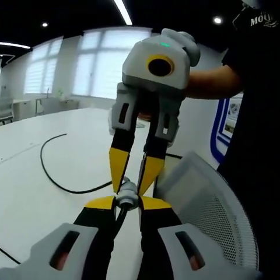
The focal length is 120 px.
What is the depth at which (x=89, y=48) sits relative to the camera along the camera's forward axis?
2.196 m

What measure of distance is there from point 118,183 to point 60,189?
278 millimetres

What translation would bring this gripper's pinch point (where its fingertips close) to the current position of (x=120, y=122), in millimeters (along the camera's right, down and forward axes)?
(-13, -80, 26)

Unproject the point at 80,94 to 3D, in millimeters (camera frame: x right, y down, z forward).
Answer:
(-1383, -1105, 2550)

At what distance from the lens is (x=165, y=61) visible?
101mm

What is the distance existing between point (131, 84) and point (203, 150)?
2.718 metres

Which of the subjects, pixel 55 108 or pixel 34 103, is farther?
pixel 34 103

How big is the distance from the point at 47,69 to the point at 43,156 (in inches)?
150.04

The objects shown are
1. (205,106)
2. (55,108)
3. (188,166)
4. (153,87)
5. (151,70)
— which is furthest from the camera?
(205,106)

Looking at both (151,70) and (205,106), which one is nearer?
(151,70)

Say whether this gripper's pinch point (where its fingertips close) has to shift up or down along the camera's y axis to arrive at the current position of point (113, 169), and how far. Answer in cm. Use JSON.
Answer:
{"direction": "up", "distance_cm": 2.8}

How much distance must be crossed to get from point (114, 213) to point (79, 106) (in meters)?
3.037

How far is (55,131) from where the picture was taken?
0.678 metres

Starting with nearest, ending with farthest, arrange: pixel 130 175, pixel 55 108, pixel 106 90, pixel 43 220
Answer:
pixel 43 220 < pixel 130 175 < pixel 55 108 < pixel 106 90

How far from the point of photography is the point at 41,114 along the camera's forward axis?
8.180ft

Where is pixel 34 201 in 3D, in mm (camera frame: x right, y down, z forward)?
(-272, 162, 203)

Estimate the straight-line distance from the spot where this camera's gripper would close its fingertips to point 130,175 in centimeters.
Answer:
33.7

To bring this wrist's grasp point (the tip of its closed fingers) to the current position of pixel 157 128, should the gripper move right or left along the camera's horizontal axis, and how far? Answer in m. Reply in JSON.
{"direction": "right", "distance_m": 0.029}

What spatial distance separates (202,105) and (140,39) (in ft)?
6.233

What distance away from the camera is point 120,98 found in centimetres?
14.5

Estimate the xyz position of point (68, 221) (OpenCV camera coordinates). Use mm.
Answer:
(-157, 188, 201)

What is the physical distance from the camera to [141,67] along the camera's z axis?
113 mm

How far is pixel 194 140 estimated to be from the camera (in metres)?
2.443

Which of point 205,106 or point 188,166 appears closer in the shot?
point 188,166

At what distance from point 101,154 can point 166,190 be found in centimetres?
33.2

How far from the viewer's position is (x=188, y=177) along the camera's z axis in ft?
1.052

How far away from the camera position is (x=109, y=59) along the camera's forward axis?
2.234 metres
